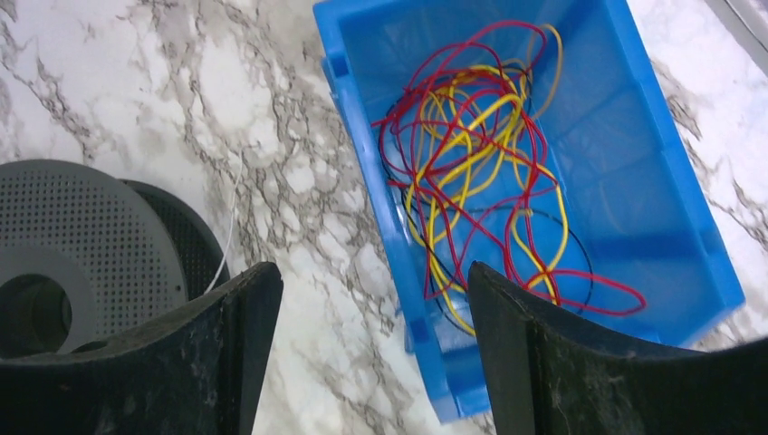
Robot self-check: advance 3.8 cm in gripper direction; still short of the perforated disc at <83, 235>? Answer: Yes
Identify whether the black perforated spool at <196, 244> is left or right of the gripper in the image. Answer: left
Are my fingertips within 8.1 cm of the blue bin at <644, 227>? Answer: No
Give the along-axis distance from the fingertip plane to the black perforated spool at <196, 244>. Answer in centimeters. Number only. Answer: 9.4
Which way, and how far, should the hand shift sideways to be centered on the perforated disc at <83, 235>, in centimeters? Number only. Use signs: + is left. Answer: 18.1
